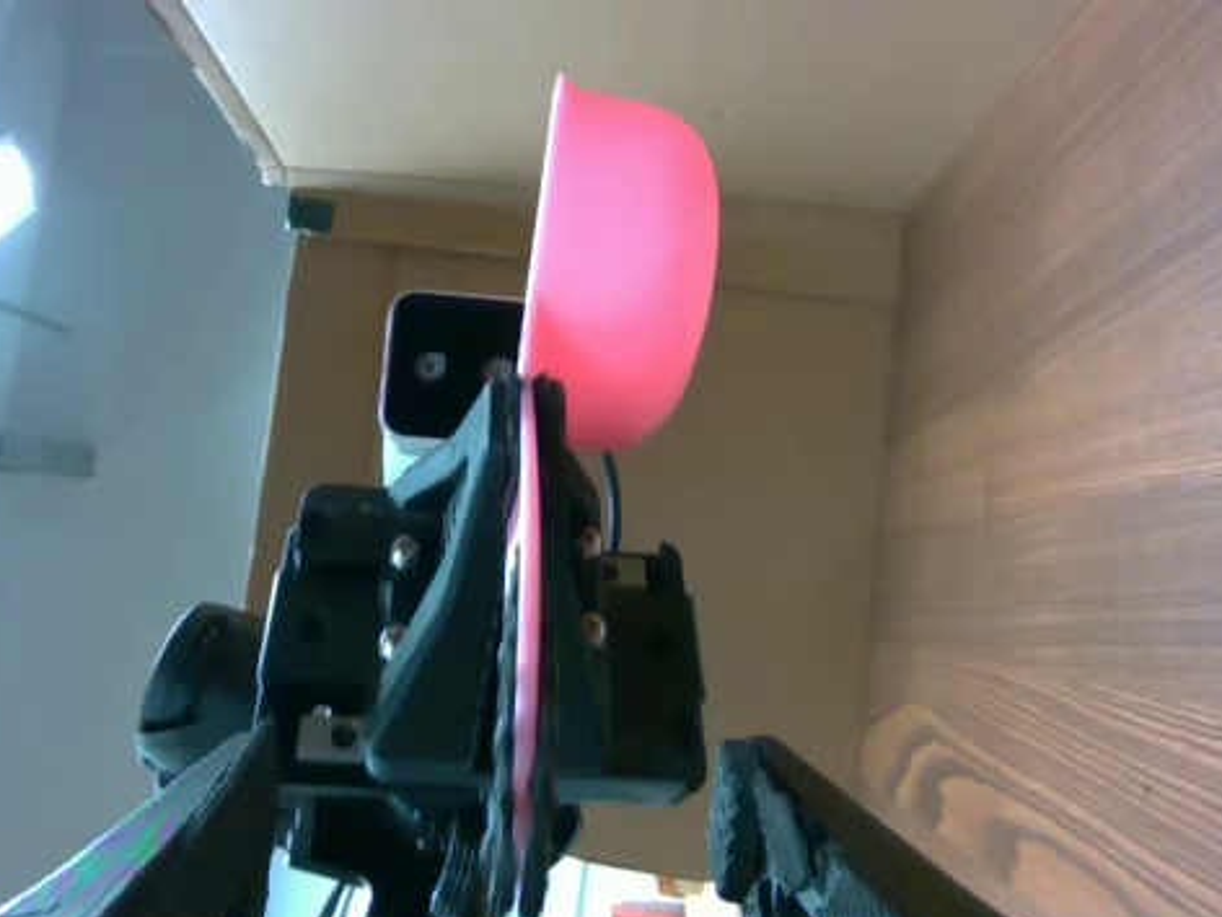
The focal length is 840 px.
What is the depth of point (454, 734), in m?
0.16
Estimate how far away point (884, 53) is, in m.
0.70
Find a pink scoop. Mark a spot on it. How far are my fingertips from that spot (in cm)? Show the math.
Where the fingertips would meet: pixel (507, 774), depth ≈ 9.5 cm
Pink scoop: pixel (625, 249), depth ≈ 14.8 cm
Forward = object depth - fingertip depth = 14.8 - 9.5 = 5.3 cm
Right of the fingertips ≈ 2.1 cm
Down from the fingertips ≈ -7.3 cm
Distance = √(forward² + right² + down²) = √(5.3² + 2.1² + (-7.3)²) = 9.3 cm
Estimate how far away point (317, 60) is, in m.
0.81
